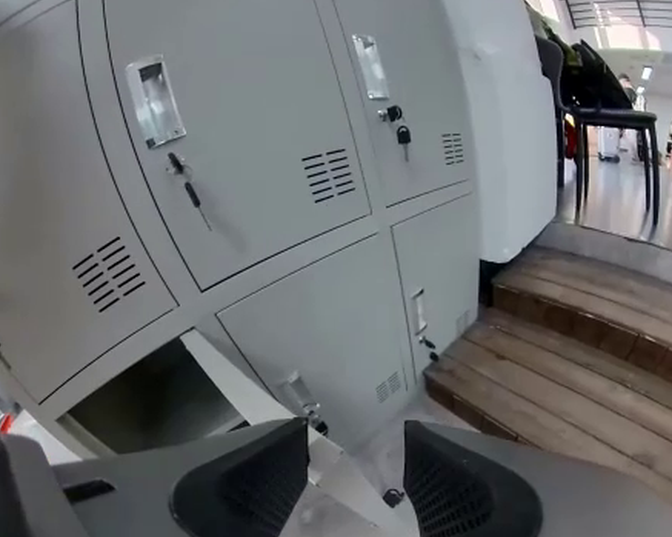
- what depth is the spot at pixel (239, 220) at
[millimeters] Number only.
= 275
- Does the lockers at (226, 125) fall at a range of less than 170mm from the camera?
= no
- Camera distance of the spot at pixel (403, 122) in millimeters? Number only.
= 357
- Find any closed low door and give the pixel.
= (336, 326)
